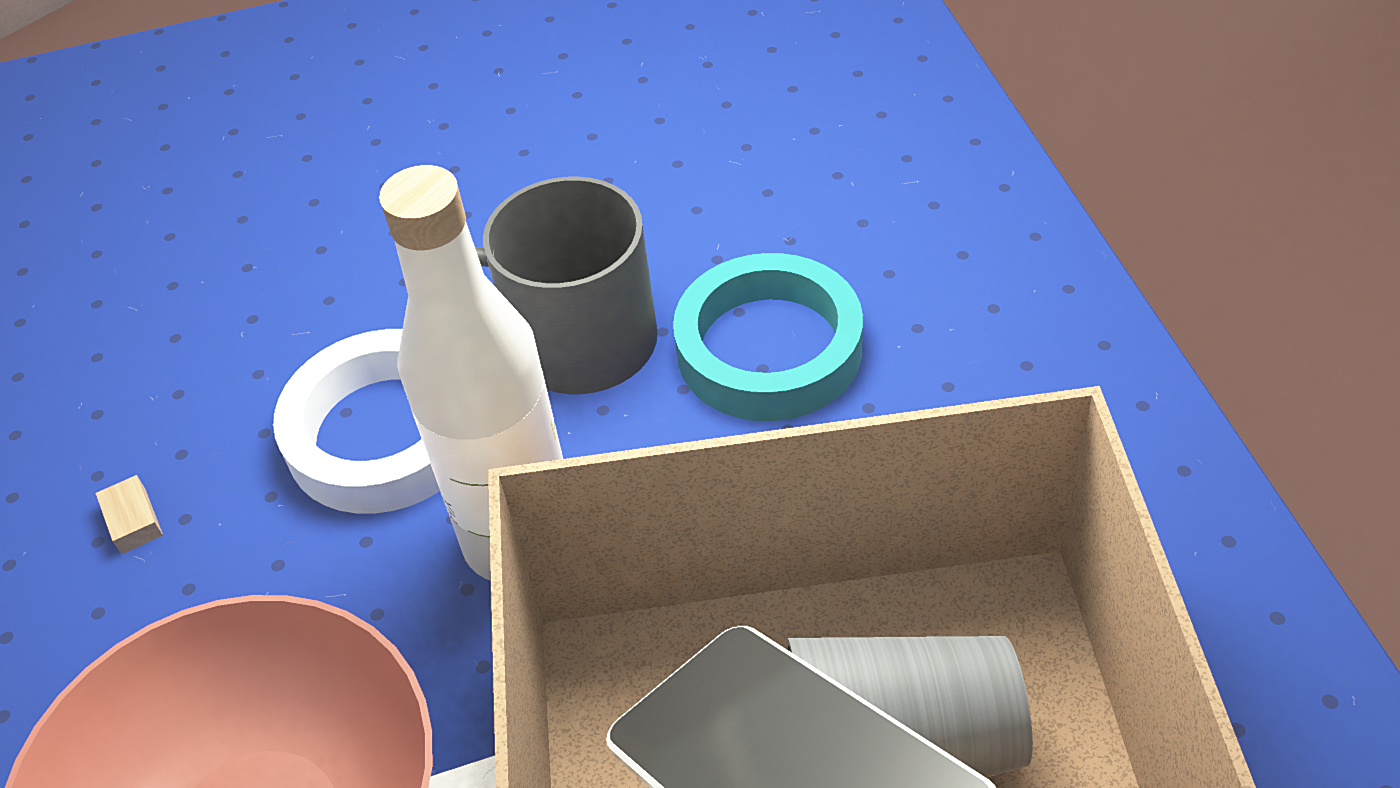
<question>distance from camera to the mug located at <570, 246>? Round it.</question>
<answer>approx. 0.82 m</answer>
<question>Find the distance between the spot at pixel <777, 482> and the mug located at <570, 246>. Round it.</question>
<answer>approx. 0.25 m</answer>
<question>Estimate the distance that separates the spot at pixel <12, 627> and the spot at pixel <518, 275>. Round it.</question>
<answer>approx. 0.31 m</answer>
